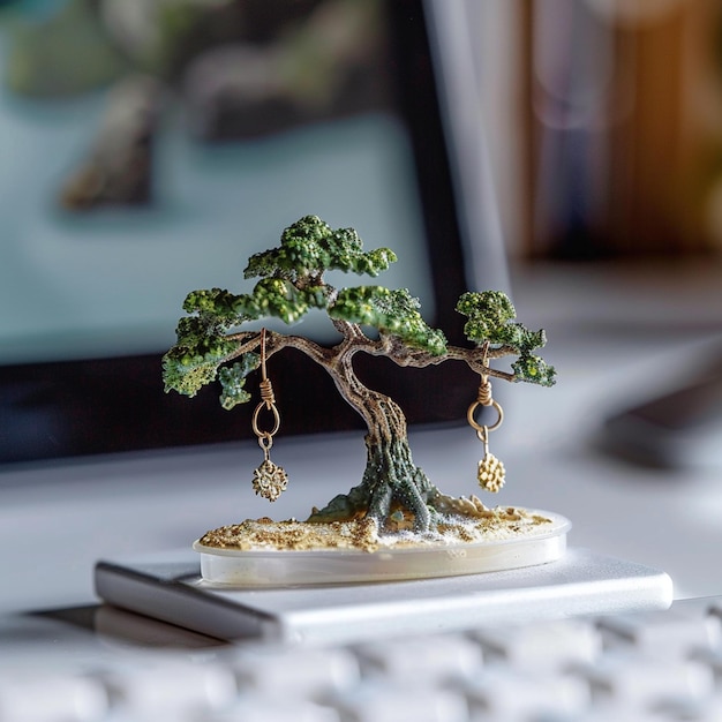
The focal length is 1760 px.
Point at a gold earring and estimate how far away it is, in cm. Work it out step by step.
Location: (267, 469)
Endpoints: (262, 329), (271, 499)
Size in pixels = sqrt((271 - 262)^2 + (499 - 329)^2) = 170 px
Real size: about 3.0 cm
Distance from the camera = focal length * real size / size in pixels = 1760 * 3.0 / 170 = 31.1 cm
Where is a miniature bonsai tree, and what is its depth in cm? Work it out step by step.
Location: (354, 323)
Endpoints: (192, 292), (551, 382)
Size in pixels = sqrt((551 - 192)^2 + (382 - 292)^2) = 370 px
Real size: about 6.3 cm
Distance from the camera = focal length * real size / size in pixels = 1760 * 6.3 / 370 = 30.0 cm
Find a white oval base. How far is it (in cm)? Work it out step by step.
Location: (383, 558)
Endpoints: (203, 572), (563, 544)
Size in pixels = sqrt((563 - 203)^2 + (572 - 544)^2) = 361 px
Real size: about 5.9 cm
Distance from the camera = focal length * real size / size in pixels = 1760 * 5.9 / 361 = 28.8 cm
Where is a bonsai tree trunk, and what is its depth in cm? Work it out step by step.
Location: (381, 461)
Endpoints: (348, 353), (383, 526)
Size in pixels = sqrt((383 - 348)^2 + (526 - 353)^2) = 177 px
Real size: about 3.1 cm
Distance from the camera = focal length * real size / size in pixels = 1760 * 3.1 / 177 = 30.8 cm
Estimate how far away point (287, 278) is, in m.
0.294
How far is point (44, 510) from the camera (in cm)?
39.8
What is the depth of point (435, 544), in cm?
28.9
